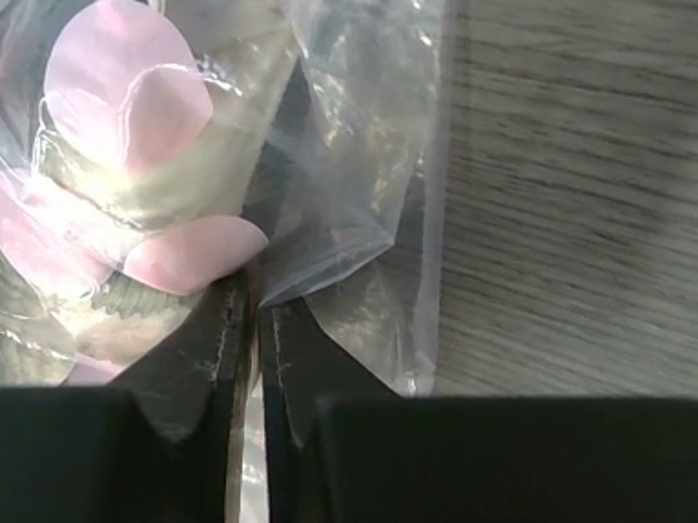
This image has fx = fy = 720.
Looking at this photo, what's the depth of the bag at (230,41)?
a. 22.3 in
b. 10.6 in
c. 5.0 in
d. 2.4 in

c

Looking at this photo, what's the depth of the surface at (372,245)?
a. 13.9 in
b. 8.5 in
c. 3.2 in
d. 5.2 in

d

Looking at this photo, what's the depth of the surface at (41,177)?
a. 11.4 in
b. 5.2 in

b

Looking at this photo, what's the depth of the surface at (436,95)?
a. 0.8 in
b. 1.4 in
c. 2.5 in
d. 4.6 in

d

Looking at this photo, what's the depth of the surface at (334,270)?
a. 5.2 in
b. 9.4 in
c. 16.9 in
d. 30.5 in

a

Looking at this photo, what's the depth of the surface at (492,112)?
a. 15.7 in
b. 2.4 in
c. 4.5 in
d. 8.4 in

c

